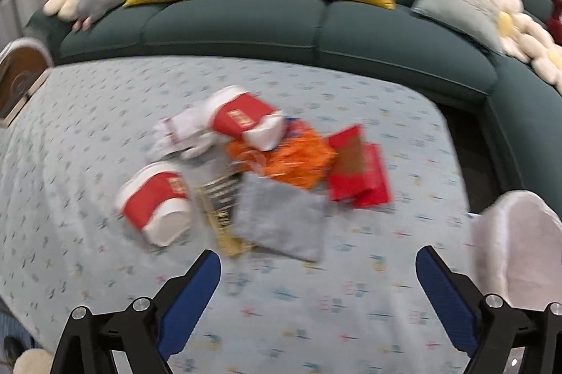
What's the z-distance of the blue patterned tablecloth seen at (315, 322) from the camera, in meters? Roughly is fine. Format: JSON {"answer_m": 0.22}
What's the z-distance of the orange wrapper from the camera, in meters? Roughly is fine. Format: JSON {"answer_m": 0.27}
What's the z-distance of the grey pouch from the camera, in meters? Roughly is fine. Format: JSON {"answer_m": 0.26}
